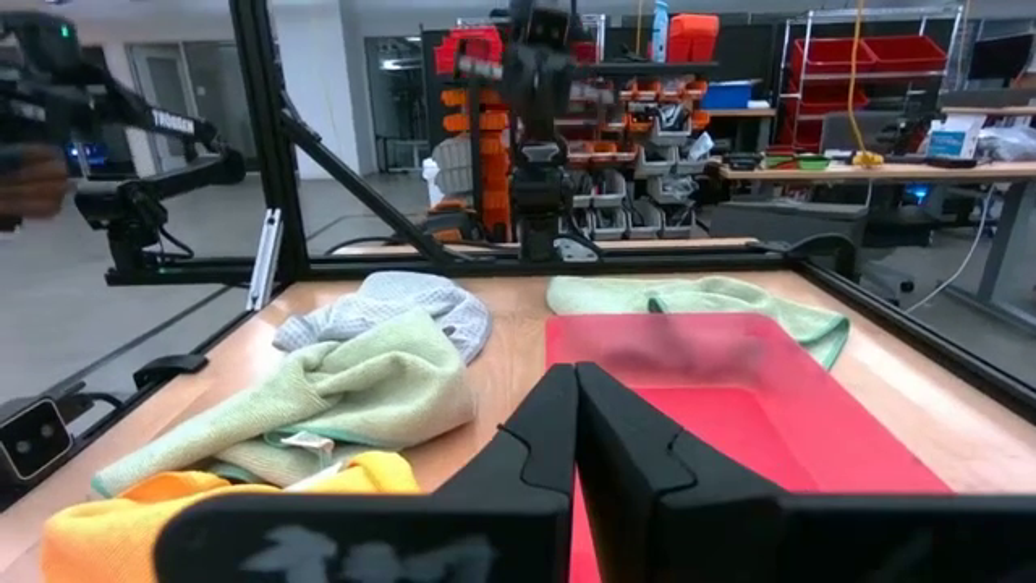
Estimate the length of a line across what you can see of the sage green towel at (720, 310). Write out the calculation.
Actual size ≈ 32.8 cm
Edges: (555, 277), (847, 337)
Size in pixels = sqrt((847 - 555)^2 + (337 - 277)^2) = 298 px
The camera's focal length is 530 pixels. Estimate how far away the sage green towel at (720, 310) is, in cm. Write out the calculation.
Distance = focal length * actual size / size in pixels = 530 * 32.8 / 298 = 58.3 cm
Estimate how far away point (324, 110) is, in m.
5.020
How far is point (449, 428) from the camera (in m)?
0.389
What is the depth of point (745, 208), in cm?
212.5
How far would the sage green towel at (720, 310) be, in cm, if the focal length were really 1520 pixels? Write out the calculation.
Distance = focal length * actual size / size in pixels = 1520 * 32.8 / 298 = 167.3 cm
